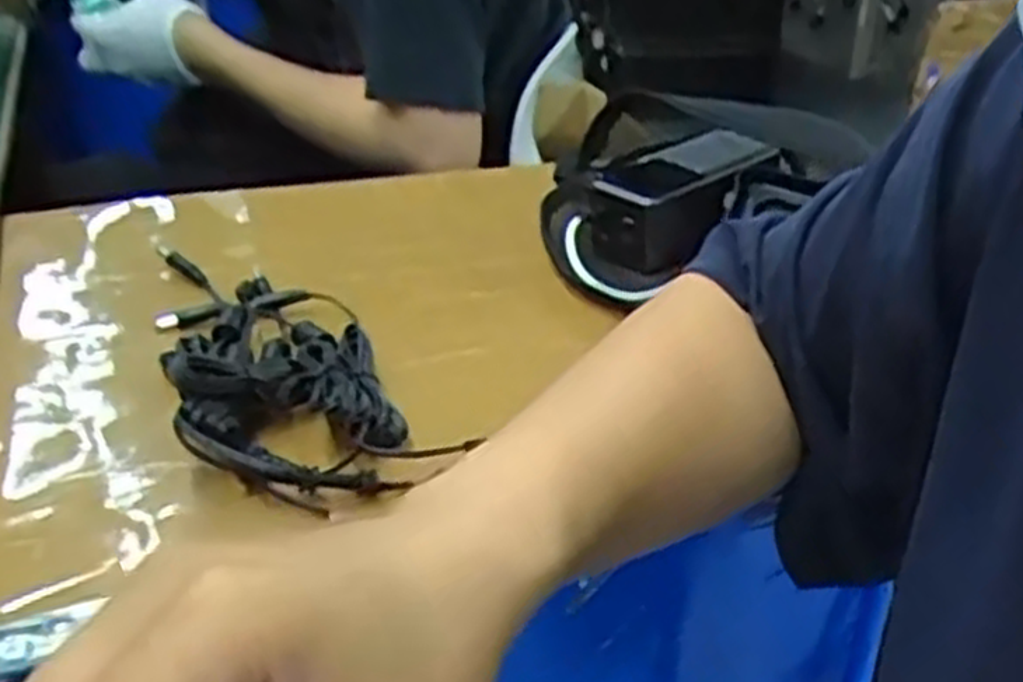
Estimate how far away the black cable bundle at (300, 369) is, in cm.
50.7
